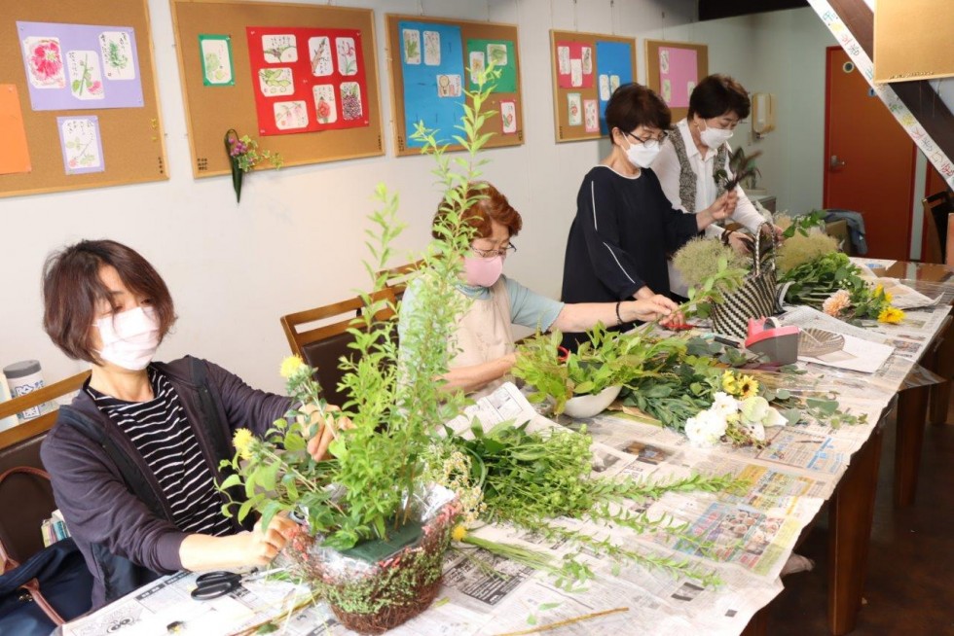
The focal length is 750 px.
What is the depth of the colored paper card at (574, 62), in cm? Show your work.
Opposite edges: (574, 41), (574, 88)
Physical span ≈ 33.7 cm
Apparent span = 88 - 41 = 47 px
Depth = focal length * physical span / apparent span = 750 * 33.7 / 47 = 537.8 cm
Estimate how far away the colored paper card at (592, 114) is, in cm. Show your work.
Opposite edges: (590, 99), (592, 133)
Physical span ≈ 26.0 cm
Apparent span = sqrt((592 - 590)^2 + (133 - 99)^2) = 34 px
Depth = focal length * physical span / apparent span = 750 * 26.0 / 34 = 573.5 cm
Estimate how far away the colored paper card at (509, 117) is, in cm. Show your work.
Opposite edges: (507, 101), (510, 134)
Physical span ≈ 21.5 cm
Apparent span = sqrt((510 - 507)^2 + (134 - 101)^2) = 33 px
Depth = focal length * physical span / apparent span = 750 * 21.5 / 33 = 488.6 cm
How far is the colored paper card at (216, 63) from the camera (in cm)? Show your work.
Opposite edges: (214, 34), (219, 86)
Physical span ≈ 22.9 cm
Apparent span = sqrt((219 - 214)^2 + (86 - 34)^2) = 52 px
Depth = focal length * physical span / apparent span = 750 * 22.9 / 52 = 330.3 cm
